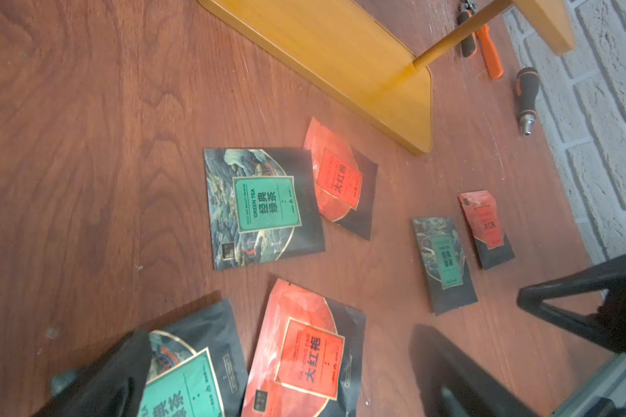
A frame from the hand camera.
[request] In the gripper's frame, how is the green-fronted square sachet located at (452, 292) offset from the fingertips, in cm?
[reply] right by 17.6, down by 14.2 and forward by 14.8
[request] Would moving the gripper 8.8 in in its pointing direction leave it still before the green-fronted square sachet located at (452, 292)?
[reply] No.
